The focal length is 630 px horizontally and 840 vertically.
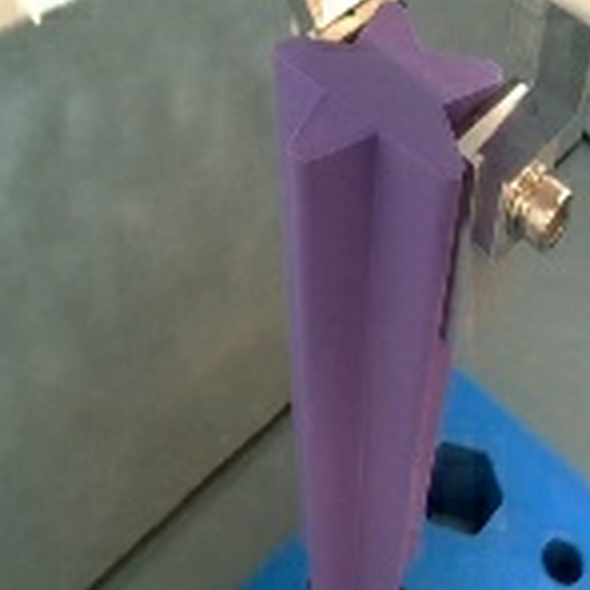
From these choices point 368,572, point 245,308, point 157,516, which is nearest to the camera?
point 368,572

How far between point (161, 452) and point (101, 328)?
0.059 metres

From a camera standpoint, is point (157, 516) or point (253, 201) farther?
point (253, 201)

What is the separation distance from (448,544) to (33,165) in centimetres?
24.2

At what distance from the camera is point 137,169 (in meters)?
0.350

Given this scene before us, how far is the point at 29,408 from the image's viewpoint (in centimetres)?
31.8

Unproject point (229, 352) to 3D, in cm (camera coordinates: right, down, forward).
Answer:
(-3.7, 2.6, 37.1)

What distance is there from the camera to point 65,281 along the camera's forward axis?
1.080 feet

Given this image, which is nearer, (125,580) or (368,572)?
(368,572)

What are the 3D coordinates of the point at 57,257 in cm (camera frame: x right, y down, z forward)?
(-11.7, -1.3, 32.8)

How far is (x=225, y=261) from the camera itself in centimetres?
37.2

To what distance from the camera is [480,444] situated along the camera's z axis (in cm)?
30.1

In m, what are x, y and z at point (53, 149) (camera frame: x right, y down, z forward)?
(-0.118, -0.053, 0.331)

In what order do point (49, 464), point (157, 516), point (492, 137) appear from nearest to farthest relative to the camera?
point (492, 137)
point (49, 464)
point (157, 516)

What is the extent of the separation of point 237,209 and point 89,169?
0.081m

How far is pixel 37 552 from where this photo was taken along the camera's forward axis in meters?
0.316

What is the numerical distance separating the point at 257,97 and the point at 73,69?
3.99 inches

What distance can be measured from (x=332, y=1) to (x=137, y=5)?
252 mm

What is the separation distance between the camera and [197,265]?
0.363 metres

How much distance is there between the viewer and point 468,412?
1.028 ft

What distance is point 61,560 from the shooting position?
32.1 cm

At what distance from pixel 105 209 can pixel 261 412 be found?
0.400 ft

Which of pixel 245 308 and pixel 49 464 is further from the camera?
pixel 245 308
